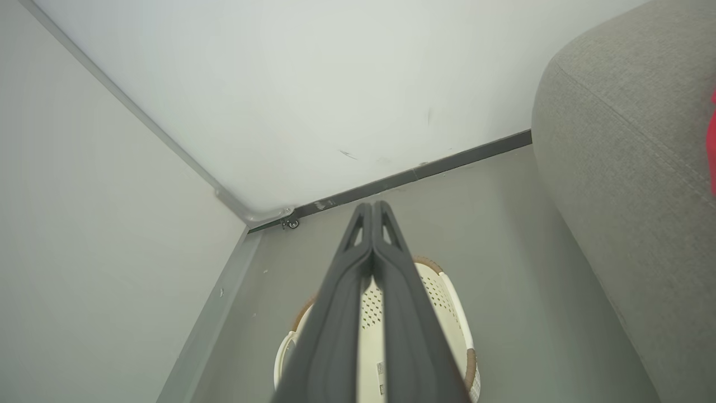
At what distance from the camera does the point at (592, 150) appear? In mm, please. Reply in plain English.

The estimated depth of the point at (592, 150) from the camera is 317mm.

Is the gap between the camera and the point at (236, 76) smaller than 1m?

yes

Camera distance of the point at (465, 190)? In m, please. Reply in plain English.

The camera is separated from the point at (465, 190) by 0.790m.

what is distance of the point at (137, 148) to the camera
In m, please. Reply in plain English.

The z-distance from the camera to the point at (137, 148) is 0.809m.

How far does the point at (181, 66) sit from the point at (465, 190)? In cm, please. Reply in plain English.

The 3D distance between the point at (465, 190) and the point at (181, 66) comes to 86.0cm.

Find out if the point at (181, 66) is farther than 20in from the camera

yes

